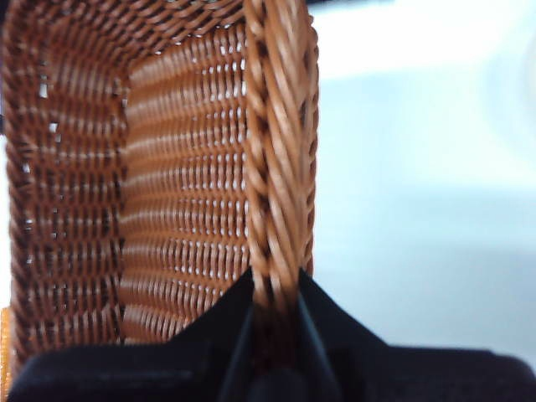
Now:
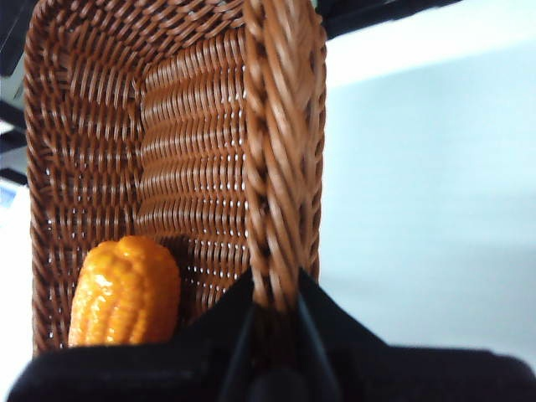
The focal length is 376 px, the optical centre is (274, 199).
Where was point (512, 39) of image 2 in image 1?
[416, 30]
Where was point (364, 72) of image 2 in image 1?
hidden
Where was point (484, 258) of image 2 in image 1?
[375, 232]
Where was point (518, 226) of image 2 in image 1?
[405, 204]
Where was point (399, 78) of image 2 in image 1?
hidden
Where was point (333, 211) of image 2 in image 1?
hidden
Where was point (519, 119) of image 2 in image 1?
[414, 106]
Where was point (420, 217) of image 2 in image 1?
[323, 193]
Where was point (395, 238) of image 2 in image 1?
hidden
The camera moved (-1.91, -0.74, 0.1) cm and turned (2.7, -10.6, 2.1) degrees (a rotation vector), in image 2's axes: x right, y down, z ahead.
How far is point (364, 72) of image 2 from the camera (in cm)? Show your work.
In image 1: hidden, so can't triangulate
Estimated depth ≈ 41.8 cm
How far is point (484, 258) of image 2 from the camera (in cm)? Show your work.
In image 1: (375, 232)
Lens distortion: small
Corrected for the turn = (375, 232) rotated by (-2.7, 10.6, -2.1) degrees = (457, 248)
Shift in x = 457 - 484 = -27 px
Pixels from centre = 457 - 274 = 183 px
Depth = (focal length × move right - pixels from centre × move ahead) / shift = (376 × (-1.91) - 183 × 0.1) / (-27) = (-718.16 - 18.3) / (-27) = -736.46 / (-27) = 27.3 cm
